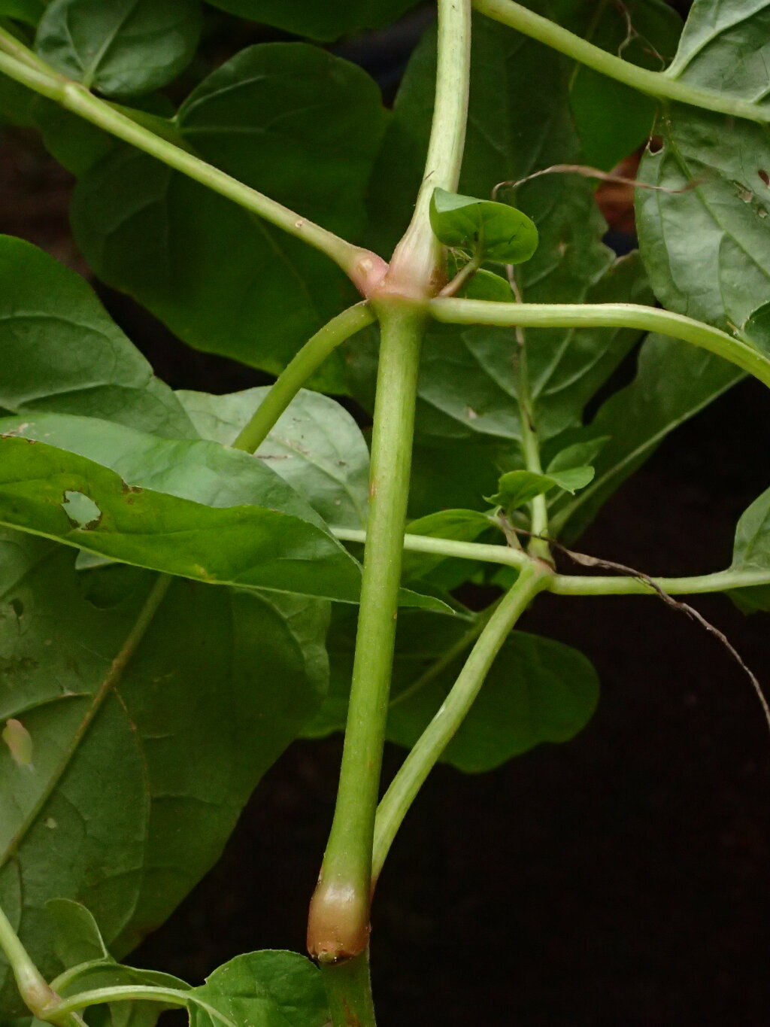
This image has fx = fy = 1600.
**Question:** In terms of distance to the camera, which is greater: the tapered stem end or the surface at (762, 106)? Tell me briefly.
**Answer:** The surface at (762, 106) is further away.

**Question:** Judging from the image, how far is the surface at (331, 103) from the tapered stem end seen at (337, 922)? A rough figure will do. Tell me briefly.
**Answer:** The distance is about 17 cm.

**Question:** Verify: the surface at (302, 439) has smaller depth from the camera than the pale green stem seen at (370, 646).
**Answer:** No.

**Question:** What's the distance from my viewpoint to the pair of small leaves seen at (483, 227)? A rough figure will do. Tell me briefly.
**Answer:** Close to 24 cm.

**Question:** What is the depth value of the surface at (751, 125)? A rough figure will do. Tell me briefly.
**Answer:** Around 28 cm.

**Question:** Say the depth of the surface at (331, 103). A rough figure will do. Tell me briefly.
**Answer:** Depth: 32 cm.

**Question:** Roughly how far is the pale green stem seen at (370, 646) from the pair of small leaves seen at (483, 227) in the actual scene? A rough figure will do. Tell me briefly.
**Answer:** ~6 cm

